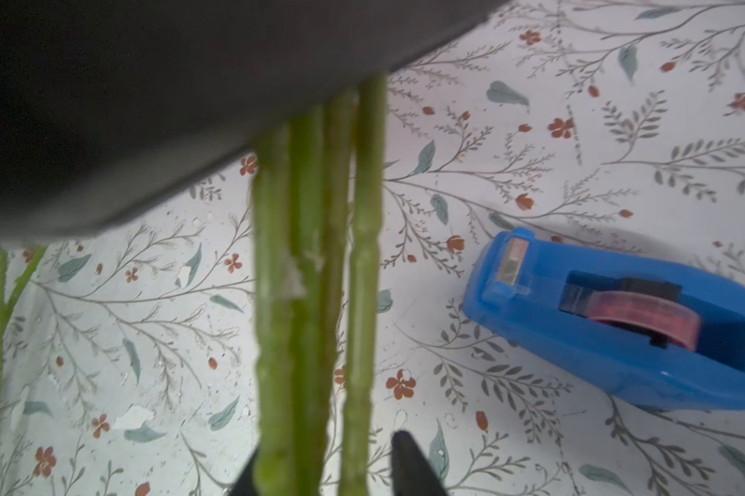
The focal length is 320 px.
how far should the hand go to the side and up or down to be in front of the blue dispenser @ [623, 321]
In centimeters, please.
12.6 to the right, then 0.6 up
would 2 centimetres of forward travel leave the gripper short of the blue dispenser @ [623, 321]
yes
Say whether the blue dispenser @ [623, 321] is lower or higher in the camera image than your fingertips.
higher
